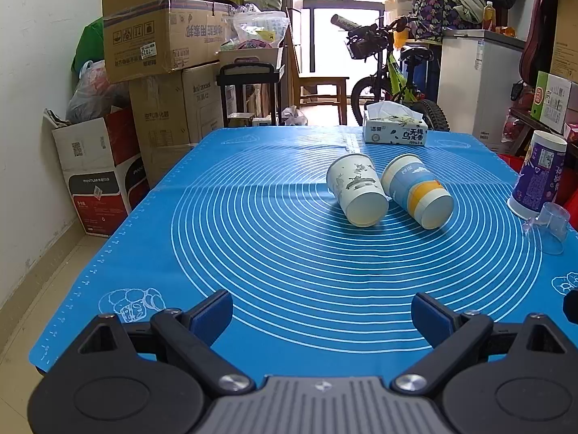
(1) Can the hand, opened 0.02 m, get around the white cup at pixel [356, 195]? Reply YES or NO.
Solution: NO
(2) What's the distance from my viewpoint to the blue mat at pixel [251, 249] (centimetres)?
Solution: Looks like 32.4 cm.
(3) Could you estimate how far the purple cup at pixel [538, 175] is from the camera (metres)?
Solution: Maybe 0.343 m.
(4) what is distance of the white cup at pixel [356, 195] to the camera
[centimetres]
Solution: Somewhere near 33.4 cm.
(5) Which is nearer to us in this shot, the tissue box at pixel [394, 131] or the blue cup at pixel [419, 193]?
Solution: Looks like the blue cup.
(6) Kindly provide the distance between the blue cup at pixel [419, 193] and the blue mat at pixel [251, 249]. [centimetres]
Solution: Straight line: 20.2 cm.
